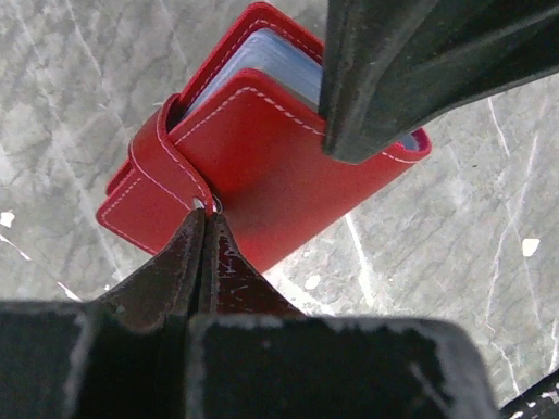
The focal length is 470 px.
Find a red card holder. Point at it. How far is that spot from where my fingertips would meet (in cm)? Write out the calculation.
Where the fingertips would meet: pixel (208, 221), depth: about 14.9 cm
Red card holder: pixel (231, 159), depth: about 13.6 cm
Forward = object depth - fingertip depth = 13.6 - 14.9 = -1.3 cm
Right of the fingertips: about 0.7 cm
Down from the fingertips: about -2.0 cm
Distance = sqrt(forward^2 + right^2 + down^2) = sqrt((-1.3)^2 + 0.7^2 + (-2.0)^2) = 2.5 cm
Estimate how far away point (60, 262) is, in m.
0.21
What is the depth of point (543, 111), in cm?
20.5
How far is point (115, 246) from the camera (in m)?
0.21
